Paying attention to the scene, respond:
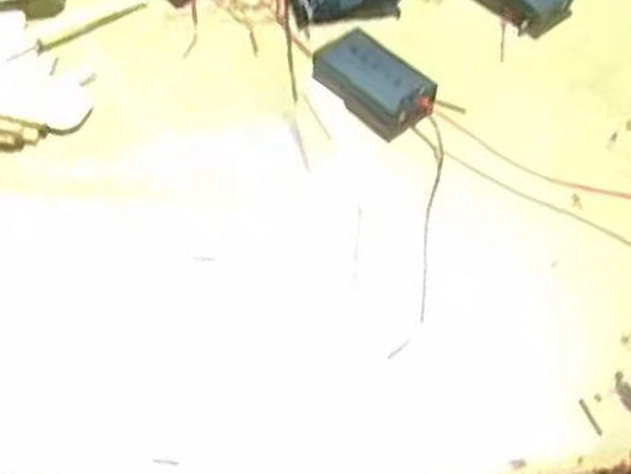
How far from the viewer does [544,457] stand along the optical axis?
1.055 feet

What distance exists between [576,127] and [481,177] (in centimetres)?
6.1

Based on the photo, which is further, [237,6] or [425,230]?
[237,6]

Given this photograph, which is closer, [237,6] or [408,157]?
[408,157]

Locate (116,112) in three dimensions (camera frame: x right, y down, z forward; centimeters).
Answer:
(-10.0, -6.2, 41.8)

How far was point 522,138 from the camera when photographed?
41.2 centimetres

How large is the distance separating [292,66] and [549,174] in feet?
0.465

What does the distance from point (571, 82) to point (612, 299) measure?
0.129 m

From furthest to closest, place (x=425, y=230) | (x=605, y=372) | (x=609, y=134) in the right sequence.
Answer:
(x=609, y=134), (x=425, y=230), (x=605, y=372)

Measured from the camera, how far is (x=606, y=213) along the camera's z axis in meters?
0.386

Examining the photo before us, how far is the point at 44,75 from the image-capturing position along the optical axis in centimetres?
43.2

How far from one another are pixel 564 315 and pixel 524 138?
0.098m

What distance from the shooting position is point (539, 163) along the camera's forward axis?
0.403 meters

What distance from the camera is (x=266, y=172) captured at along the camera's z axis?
0.395 metres

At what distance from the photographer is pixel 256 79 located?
1.425 feet

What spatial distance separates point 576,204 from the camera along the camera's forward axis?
39.0cm

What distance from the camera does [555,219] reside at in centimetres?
38.4

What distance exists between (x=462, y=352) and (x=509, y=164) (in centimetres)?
10.4

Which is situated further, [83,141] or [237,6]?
[237,6]

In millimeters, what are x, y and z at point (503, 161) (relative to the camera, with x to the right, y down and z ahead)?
(90, -36, 403)

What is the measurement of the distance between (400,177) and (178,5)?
167 mm

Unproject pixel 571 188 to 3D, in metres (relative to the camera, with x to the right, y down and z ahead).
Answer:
(0.120, -0.023, 0.395)

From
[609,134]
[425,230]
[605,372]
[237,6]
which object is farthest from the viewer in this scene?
[237,6]
